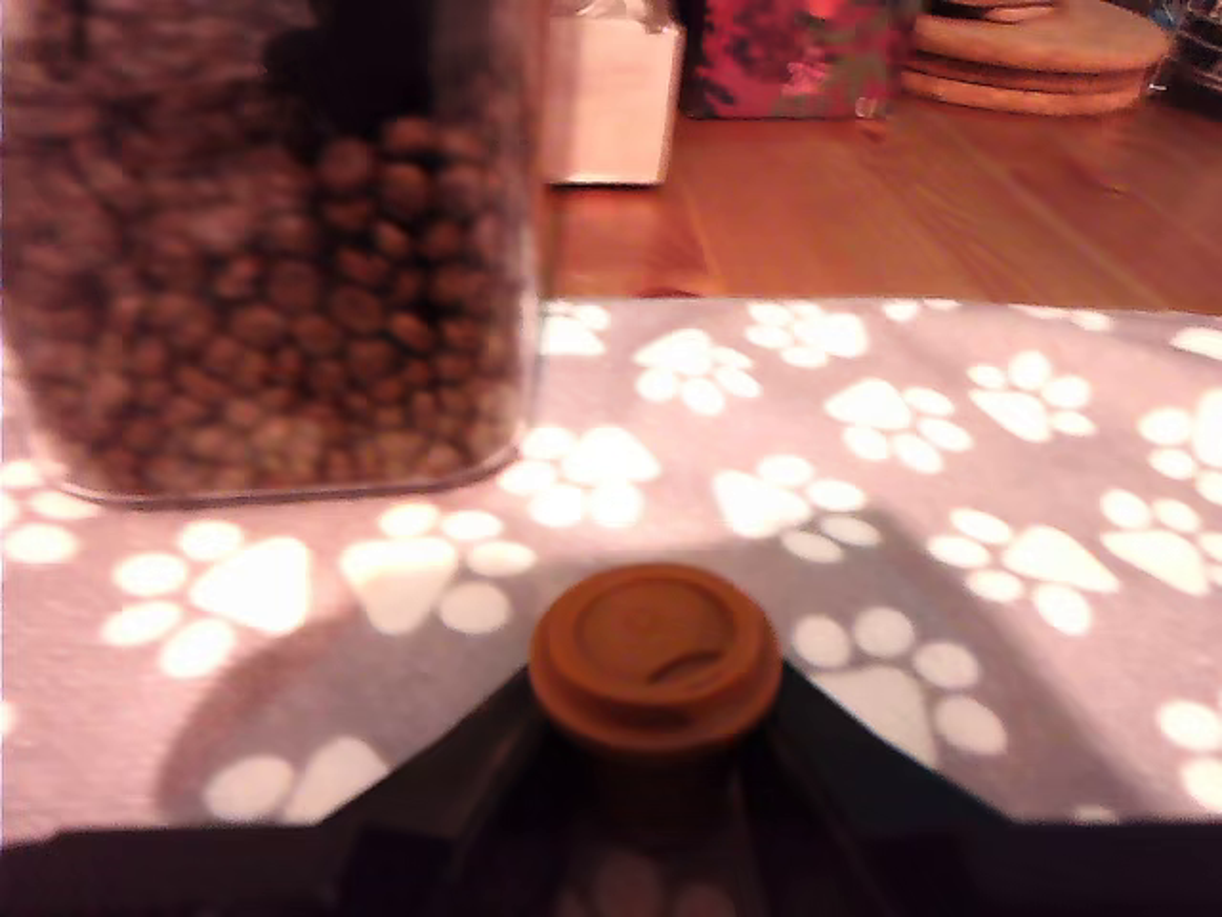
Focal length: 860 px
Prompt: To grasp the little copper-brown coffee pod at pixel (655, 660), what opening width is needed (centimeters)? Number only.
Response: 2.7

